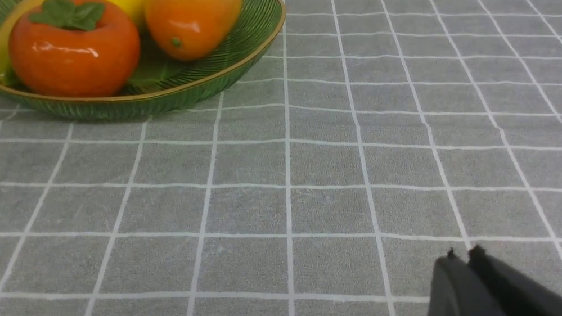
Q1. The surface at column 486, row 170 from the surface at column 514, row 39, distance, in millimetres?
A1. 183 mm

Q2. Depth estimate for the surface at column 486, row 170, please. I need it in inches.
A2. 12.6 in

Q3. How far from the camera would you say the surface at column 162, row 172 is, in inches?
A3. 12.3 in

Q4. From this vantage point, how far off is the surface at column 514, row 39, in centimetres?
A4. 44.7 cm

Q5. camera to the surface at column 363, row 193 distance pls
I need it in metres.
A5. 0.302 m

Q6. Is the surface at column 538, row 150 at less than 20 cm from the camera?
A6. no

